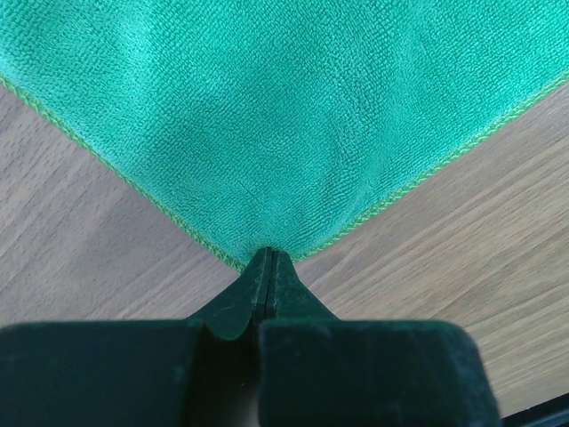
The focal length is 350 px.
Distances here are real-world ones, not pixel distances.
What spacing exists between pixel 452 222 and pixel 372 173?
4.5cm

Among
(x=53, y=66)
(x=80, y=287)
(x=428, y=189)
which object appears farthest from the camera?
(x=80, y=287)

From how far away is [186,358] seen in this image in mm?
35

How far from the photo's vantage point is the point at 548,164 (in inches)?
5.18

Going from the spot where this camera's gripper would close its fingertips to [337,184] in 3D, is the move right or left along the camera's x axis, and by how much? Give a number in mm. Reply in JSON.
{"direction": "right", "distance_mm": 24}

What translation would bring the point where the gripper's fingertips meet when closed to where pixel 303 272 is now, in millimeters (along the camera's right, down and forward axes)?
(13, 8, 7)

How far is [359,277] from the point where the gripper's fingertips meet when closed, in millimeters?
41

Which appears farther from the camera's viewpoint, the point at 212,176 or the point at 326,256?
the point at 326,256

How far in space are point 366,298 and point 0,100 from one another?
6.42 inches

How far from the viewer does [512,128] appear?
12.4 centimetres

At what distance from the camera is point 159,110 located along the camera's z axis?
116 mm

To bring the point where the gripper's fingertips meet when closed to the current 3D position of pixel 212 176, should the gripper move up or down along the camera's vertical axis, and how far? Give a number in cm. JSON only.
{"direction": "up", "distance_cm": 3.2}

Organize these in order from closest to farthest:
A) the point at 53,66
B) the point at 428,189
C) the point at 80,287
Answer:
the point at 53,66 → the point at 428,189 → the point at 80,287

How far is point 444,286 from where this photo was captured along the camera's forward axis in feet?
0.53

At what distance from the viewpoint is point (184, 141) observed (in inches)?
4.77

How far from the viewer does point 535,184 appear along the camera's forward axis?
13.6cm

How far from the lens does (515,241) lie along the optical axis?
0.15 meters

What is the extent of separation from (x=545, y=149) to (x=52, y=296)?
0.22 metres

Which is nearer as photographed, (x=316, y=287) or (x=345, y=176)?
(x=345, y=176)

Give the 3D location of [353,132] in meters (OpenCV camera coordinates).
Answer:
(0.023, -0.029, 0.120)

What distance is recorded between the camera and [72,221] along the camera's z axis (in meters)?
0.14

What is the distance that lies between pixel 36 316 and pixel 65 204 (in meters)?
0.07

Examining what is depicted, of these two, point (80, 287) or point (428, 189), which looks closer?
point (428, 189)

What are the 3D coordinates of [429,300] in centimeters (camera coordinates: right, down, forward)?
(6.9, 3.9, 16.7)

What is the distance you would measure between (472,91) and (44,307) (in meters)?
0.20

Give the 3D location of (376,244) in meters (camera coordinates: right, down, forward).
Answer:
(0.038, 0.011, 0.149)

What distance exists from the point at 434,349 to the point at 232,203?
0.356 feet
